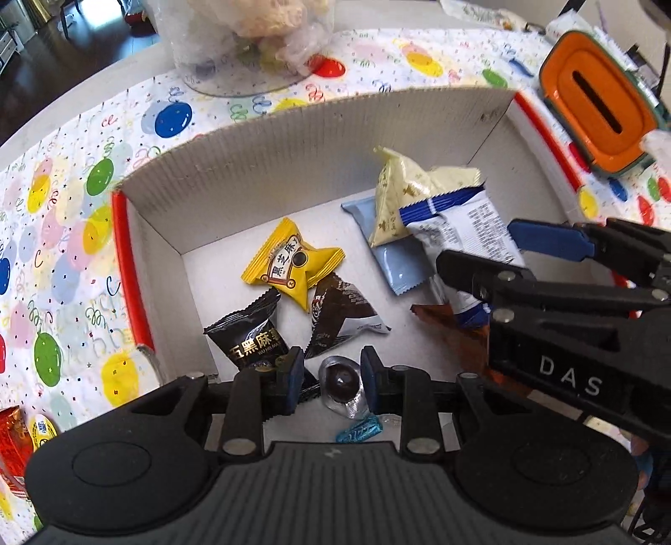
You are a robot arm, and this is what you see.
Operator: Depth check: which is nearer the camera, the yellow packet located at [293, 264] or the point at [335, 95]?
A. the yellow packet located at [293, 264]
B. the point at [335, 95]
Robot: A. the yellow packet located at [293, 264]
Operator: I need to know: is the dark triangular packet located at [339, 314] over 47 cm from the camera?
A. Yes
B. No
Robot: B. No
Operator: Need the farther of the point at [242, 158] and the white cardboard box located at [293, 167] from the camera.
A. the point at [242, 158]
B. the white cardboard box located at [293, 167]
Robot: B. the white cardboard box located at [293, 167]
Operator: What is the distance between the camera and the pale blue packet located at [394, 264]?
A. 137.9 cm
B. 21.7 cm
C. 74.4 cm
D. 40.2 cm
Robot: B. 21.7 cm
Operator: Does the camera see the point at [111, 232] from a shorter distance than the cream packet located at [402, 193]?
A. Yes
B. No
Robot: B. No
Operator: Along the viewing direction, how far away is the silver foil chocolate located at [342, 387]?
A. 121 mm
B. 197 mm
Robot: B. 197 mm
